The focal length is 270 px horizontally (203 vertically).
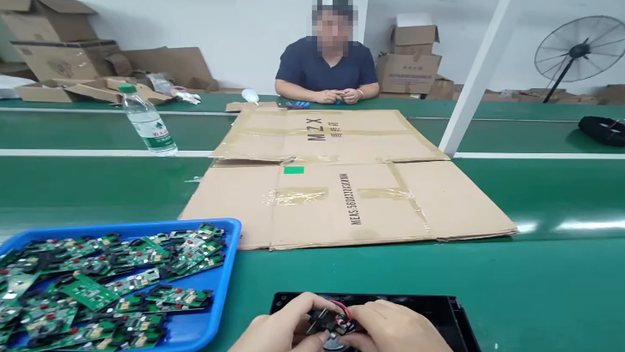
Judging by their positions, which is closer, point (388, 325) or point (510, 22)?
point (388, 325)

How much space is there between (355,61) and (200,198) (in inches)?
50.06

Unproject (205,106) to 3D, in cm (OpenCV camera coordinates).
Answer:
(-44.4, -38.9, 125.8)

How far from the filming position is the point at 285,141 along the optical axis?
84.9cm

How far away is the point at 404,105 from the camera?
1552mm

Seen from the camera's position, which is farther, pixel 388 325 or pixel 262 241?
pixel 262 241

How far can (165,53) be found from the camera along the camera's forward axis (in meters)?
2.943

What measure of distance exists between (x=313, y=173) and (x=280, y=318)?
0.499 meters

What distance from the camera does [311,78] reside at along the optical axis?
1379 mm

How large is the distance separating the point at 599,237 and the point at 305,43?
1435 millimetres

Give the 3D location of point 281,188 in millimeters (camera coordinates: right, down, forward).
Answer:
(-66, 40, 626)

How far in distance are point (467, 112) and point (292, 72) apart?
968 millimetres

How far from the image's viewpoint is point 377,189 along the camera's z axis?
1.981 feet

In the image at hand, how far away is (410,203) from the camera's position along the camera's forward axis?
1.827 ft

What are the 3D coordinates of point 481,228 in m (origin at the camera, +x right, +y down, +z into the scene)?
(0.327, 0.134, 0.476)

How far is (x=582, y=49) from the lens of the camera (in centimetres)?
207.1

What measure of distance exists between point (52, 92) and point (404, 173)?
150.8cm

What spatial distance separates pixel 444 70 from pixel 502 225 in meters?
3.144

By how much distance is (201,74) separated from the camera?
3.016m

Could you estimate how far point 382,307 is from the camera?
9.73 inches
